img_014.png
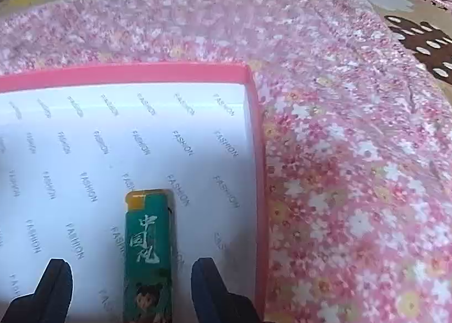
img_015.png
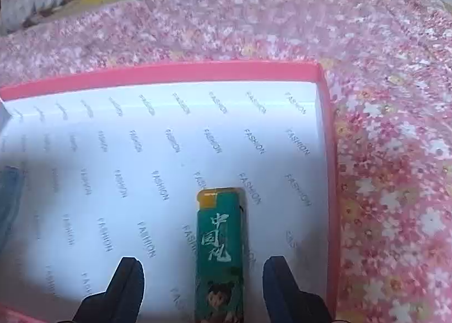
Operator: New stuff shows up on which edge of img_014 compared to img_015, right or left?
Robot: Right.
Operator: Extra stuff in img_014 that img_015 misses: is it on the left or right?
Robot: Right.
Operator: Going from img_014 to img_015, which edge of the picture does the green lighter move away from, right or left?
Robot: Left.
